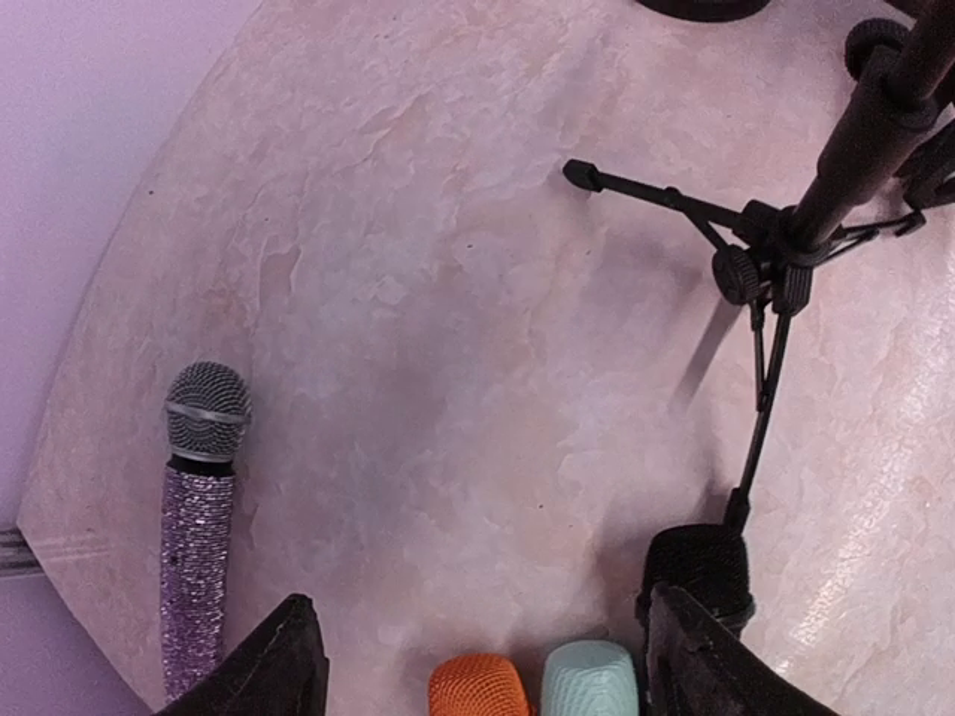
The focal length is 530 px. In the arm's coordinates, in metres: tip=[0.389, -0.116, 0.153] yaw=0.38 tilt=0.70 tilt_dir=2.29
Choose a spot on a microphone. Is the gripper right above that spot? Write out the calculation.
Microphone: pixel (206, 402)
Where the gripper would land: (571, 527)
Error right in the picture ≈ -0.169 m
Error up in the picture ≈ 0.060 m
Picture right, in the arm's axes = (cos(yaw), sin(yaw)) = (cos(0.38), sin(0.38)) = (0.929, 0.371)
Picture up, in the arm's axes = (-sin(yaw), cos(yaw)) = (-0.371, 0.929)
Move = error right × picture right + error up × picture up = -0.169 × (0.929, 0.371) + 0.060 × (-0.371, 0.929) = (-0.179, -0.007) m
Target = tip + move = (0.389, -0.116) + (-0.179, -0.007) = (0.210, -0.123) m
Length of the move = √((-0.179)² + (-0.007)²) = 0.179 m
Lined up (within 0.02 m)? 0.179 ≥ 0.02, so no
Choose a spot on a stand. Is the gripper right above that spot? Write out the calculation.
Stand: pixel (787, 237)
Where the gripper would land: (571, 527)
Error right in the picture ≈ 0.086 m
Error up in the picture ≈ 0.097 m
Picture right, in the arm's axes = (cos(yaw), sin(yaw)) = (cos(0.38), sin(0.38)) = (0.929, 0.371)
Picture up, in the arm's axes = (-sin(yaw), cos(yaw)) = (-0.371, 0.929)
Move = error right × picture right + error up × picture up = 0.086 × (0.929, 0.371) + 0.097 × (-0.371, 0.929) = (0.044, 0.122) m
Target = tip + move = (0.389, -0.116) + (0.044, 0.122) = (0.433, 0.006) m
Length of the move = √(0.044² + 0.122²) = 0.130 m
Lined up (within 0.02 m)? 0.130 ≥ 0.02, so no
